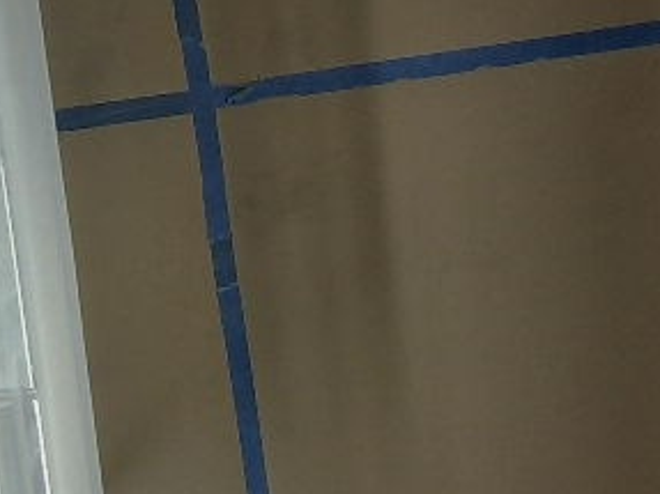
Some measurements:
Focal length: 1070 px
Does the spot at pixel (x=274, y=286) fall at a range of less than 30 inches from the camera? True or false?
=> True
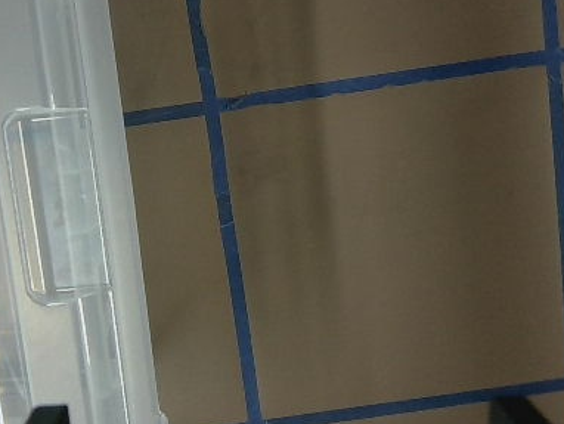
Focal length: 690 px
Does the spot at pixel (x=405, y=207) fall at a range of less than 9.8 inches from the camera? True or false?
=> False
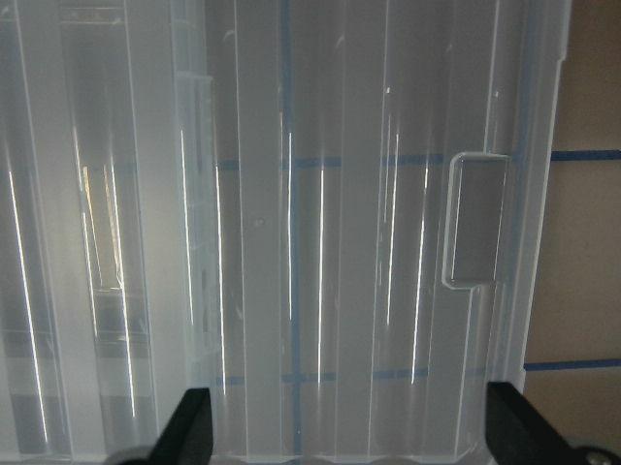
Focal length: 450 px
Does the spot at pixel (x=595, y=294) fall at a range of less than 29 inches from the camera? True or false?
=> True
